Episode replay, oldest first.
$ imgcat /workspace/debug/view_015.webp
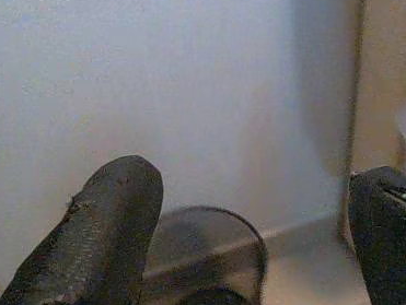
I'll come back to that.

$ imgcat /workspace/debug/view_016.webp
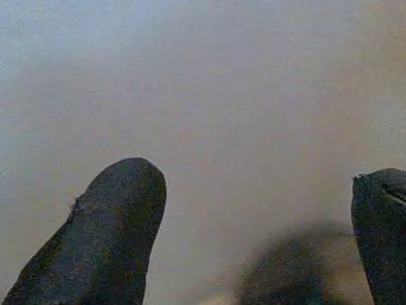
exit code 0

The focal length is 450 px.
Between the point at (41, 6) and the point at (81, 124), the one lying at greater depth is the point at (81, 124).
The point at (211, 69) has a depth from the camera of 39.4 cm.
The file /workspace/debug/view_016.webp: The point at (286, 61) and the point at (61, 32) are 20.3 cm apart.
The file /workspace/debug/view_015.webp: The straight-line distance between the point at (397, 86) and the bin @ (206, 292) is 56.5 cm.
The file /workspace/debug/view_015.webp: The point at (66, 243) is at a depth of 6.8 cm.
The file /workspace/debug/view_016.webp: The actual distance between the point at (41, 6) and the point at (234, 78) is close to 17.9 cm.
